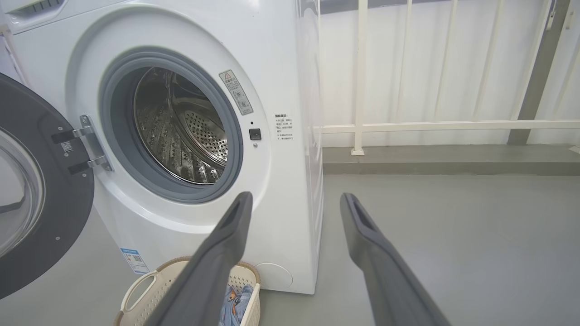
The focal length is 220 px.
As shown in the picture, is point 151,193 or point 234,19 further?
point 151,193

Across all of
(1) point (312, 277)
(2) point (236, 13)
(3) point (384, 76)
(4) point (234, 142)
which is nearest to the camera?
(2) point (236, 13)

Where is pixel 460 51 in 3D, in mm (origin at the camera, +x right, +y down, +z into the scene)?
(770, -511, 973)

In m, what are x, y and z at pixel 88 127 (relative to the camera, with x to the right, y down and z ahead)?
(-0.436, -0.080, 0.470)

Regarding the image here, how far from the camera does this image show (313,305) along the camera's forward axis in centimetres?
56.3

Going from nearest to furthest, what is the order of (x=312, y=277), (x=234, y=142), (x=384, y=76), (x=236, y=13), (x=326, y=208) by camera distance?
(x=236, y=13) → (x=234, y=142) → (x=312, y=277) → (x=326, y=208) → (x=384, y=76)

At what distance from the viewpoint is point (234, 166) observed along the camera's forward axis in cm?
45.3

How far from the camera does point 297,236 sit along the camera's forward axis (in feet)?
1.583

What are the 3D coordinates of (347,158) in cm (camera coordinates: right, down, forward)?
(30.3, -2.9, 116.9)

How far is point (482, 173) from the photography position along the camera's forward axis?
1020 mm

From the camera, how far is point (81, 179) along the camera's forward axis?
18.70 inches

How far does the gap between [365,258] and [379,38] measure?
3.915ft

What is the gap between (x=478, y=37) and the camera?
0.935m

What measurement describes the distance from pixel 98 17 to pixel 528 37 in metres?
1.474

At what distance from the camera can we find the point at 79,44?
0.392m

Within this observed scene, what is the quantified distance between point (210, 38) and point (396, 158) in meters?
1.041

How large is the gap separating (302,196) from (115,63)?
43.4cm

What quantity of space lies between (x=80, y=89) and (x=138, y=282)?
43.9 centimetres

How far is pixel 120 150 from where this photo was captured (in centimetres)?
49.3

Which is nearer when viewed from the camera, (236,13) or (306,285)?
(236,13)

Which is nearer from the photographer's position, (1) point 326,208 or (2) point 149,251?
(2) point 149,251

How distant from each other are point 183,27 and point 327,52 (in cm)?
84.4

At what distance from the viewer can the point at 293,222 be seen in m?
0.468
